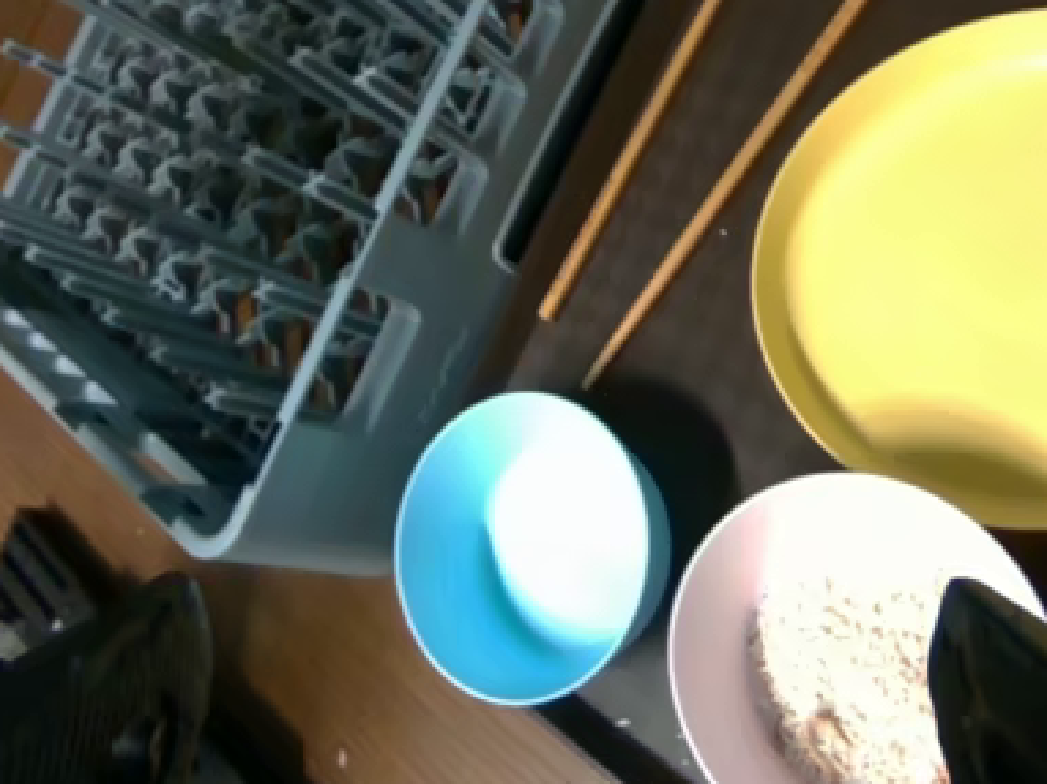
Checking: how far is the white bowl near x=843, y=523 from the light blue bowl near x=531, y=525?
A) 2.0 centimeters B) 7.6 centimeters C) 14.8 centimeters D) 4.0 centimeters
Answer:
C
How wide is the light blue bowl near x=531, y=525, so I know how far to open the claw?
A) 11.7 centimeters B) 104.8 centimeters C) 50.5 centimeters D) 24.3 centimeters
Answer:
A
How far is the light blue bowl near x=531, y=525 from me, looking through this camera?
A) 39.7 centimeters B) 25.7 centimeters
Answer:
A
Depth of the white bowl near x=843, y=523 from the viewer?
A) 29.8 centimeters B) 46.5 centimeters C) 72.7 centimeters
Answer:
A
